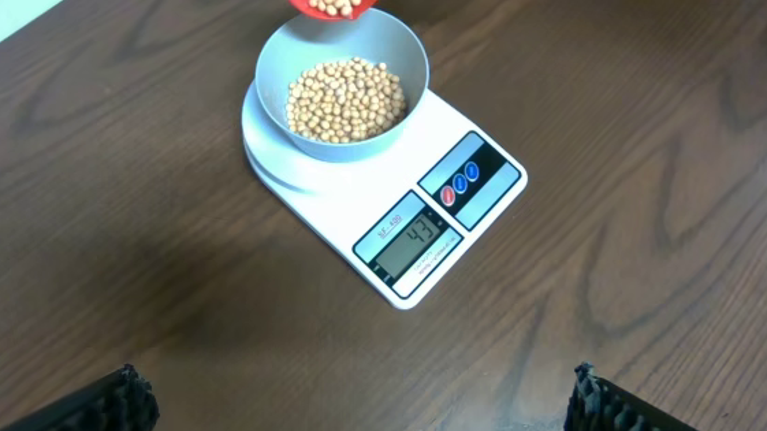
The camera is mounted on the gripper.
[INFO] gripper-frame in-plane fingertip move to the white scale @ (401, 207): Right: 3.0 cm, down: 5.2 cm
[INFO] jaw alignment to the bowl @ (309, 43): Left: 4.1 cm, up: 6.1 cm
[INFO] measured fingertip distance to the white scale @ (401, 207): 25.4 cm
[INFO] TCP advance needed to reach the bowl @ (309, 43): 30.2 cm
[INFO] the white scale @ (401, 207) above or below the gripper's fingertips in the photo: Above
